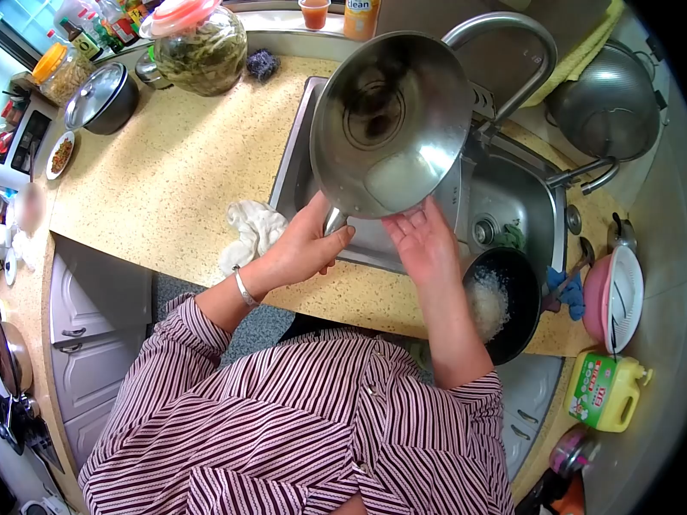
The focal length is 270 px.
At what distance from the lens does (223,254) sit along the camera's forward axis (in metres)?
0.453

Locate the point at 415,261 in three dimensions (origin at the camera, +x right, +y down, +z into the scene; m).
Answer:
(0.102, 0.006, 0.365)

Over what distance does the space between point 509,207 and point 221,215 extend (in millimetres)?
788

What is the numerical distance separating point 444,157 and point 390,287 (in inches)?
9.85

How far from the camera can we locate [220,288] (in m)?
0.306

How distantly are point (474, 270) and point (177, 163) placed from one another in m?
0.674

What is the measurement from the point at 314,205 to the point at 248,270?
113mm

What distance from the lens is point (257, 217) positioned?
450 mm

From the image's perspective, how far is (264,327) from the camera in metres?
1.210

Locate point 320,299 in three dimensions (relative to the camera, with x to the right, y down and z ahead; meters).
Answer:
(-0.042, 0.076, 0.474)

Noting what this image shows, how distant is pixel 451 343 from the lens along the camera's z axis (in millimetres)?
311

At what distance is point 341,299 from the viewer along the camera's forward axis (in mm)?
478

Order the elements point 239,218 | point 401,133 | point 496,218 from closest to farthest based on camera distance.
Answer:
point 401,133 → point 239,218 → point 496,218

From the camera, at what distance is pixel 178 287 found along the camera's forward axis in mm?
1200

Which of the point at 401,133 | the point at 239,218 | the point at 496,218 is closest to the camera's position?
the point at 401,133

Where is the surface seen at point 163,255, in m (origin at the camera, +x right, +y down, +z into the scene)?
(-0.368, -0.005, 0.454)

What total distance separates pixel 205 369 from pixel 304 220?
0.232m

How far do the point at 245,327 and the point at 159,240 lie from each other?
2.715 ft

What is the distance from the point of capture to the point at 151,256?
1.481ft

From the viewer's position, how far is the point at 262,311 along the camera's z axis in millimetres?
1210

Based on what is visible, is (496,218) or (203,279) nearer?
(203,279)

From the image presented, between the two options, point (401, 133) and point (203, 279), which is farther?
point (203, 279)

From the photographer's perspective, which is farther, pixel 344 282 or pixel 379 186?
pixel 344 282
